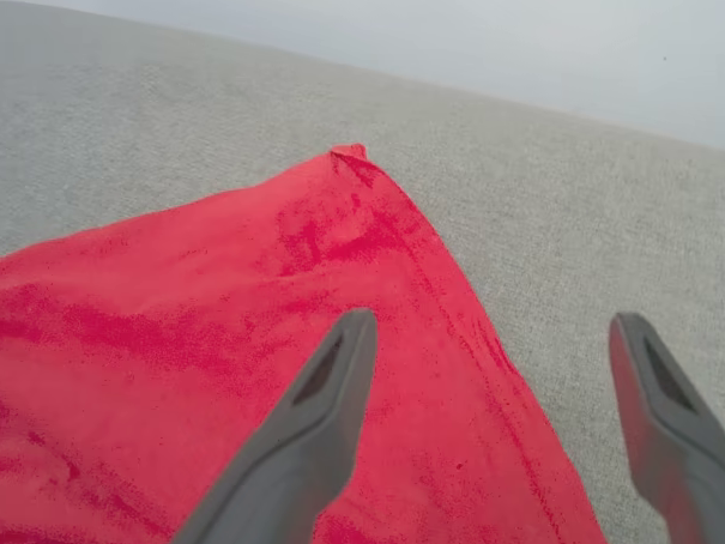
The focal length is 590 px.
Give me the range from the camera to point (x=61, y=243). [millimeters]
about 329 mm
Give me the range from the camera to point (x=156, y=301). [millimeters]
about 306 mm
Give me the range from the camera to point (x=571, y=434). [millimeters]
about 236 mm
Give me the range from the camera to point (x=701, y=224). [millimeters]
about 301 mm
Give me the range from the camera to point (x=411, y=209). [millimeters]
about 310 mm
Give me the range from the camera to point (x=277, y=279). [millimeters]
about 300 mm
